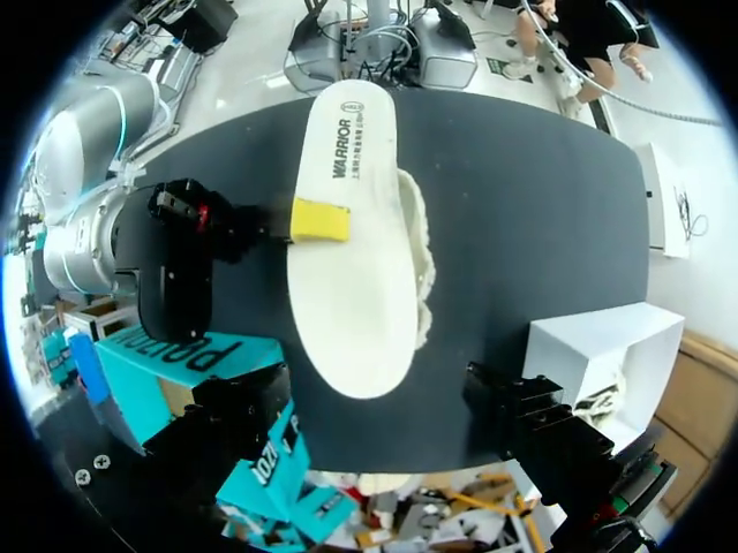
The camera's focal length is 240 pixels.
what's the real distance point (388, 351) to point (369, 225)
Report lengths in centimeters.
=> 8.4 cm
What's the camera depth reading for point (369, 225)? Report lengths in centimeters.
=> 15.6 cm
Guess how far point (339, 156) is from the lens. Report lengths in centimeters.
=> 15.2 cm
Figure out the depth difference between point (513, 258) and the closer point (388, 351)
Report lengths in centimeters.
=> 15.4 cm
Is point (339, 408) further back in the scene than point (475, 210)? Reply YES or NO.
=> YES
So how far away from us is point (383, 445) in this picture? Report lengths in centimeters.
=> 36.6 cm
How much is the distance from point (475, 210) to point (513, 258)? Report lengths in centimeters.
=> 9.0 cm
